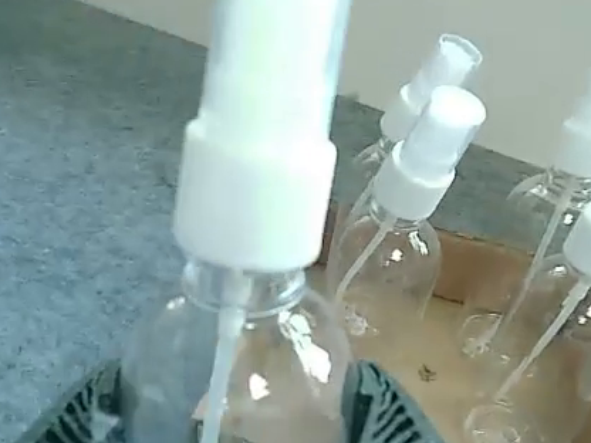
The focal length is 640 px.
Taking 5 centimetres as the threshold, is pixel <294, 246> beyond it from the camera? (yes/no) Yes
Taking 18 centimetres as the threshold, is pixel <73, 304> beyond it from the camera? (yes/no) Yes
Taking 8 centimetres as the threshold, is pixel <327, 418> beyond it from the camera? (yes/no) Yes
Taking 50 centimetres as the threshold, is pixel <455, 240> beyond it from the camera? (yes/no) No
